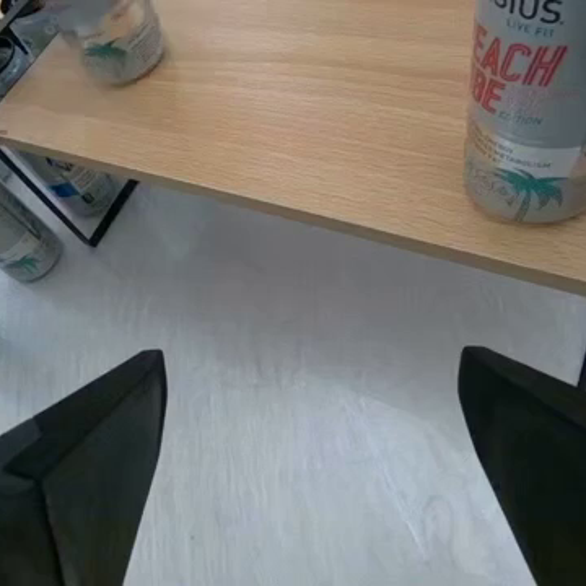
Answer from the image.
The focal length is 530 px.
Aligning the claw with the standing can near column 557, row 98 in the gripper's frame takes 8 cm right and 6 cm up.
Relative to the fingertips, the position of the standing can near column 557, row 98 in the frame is higher.
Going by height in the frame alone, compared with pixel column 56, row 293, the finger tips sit lower.
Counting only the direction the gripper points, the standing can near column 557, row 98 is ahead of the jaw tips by 8 cm.
